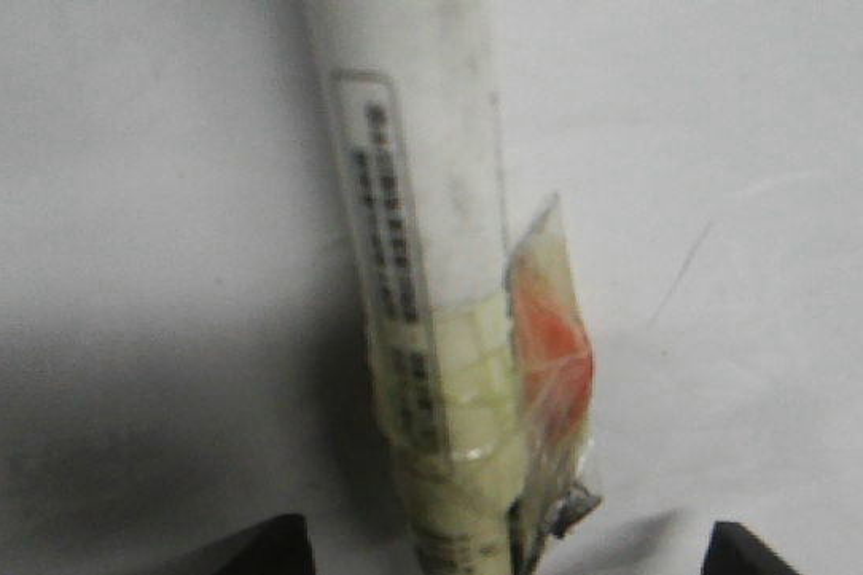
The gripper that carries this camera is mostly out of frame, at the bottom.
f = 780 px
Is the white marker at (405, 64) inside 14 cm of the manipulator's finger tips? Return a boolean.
true
